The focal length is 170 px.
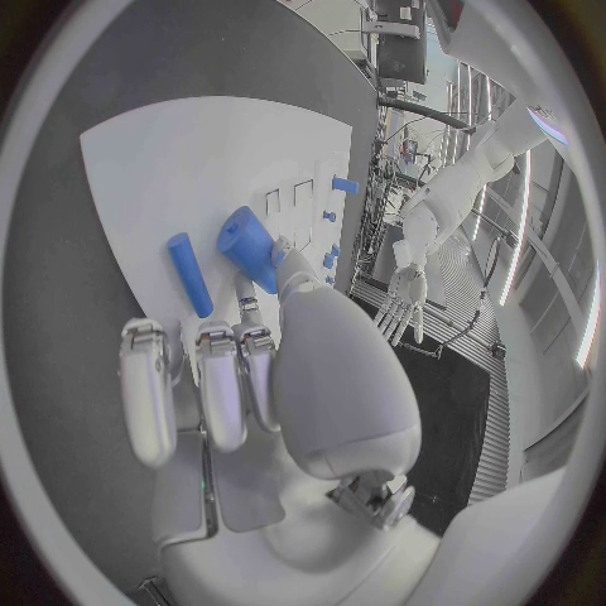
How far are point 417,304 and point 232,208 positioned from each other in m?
0.381

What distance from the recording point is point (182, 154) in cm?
7.3

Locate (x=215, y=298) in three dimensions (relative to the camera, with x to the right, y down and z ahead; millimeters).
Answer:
(-68, -2, 132)

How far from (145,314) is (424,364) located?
4.470 feet

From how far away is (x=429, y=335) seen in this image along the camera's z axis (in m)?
1.030

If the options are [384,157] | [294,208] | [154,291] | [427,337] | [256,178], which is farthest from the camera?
[427,337]

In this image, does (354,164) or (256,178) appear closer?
(256,178)

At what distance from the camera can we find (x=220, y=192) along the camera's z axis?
0.345 feet

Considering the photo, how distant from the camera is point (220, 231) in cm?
11.6

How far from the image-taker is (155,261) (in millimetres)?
81

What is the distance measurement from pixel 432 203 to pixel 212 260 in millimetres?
438

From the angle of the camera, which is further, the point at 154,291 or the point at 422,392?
the point at 422,392

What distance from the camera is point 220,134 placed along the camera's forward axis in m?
0.087

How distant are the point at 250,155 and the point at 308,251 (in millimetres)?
153

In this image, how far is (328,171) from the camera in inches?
9.15

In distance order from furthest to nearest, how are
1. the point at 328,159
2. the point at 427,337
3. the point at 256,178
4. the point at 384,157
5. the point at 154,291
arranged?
the point at 427,337 > the point at 384,157 > the point at 328,159 > the point at 256,178 > the point at 154,291

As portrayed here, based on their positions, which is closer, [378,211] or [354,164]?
[354,164]

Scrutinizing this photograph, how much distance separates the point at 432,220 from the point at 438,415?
104.8cm

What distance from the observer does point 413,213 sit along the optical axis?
306 millimetres

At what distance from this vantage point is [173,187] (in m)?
0.076

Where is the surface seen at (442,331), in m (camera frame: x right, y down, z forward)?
(1.099, 0.179, 1.003)

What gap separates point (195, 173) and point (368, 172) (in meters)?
0.601

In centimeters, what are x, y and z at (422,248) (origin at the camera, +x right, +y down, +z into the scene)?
(27.4, -9.5, 30.7)
